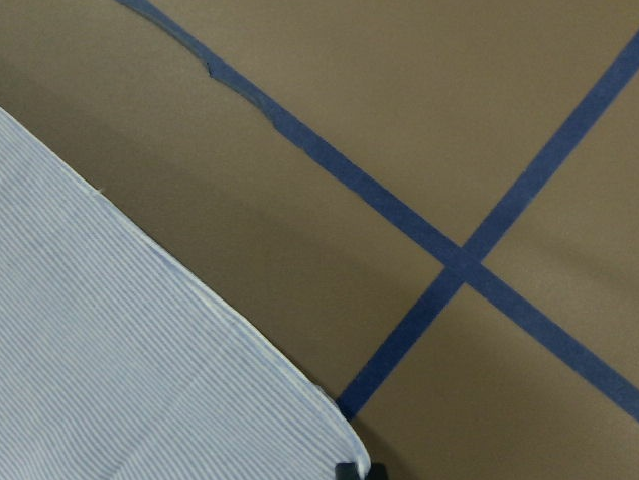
farther from camera: the surface at [579, 49] than the surface at [65, 80]? Return a boolean.
False
Camera distance of the surface at [196, 164]?
Looks like 8.5 inches.
What's the z-distance of the surface at [52, 309] from the camera?
8.1 inches from the camera.
dist the surface at [350, 281] to the surface at [196, 164]?
It comes to 3.5 inches.
What's the distance from my viewpoint to the surface at [350, 281]?
About 7.9 inches from the camera.
depth of the surface at [315, 86]
The depth is 8.3 inches.
What's the camera's distance to the surface at [239, 100]?
About 8.5 inches from the camera.
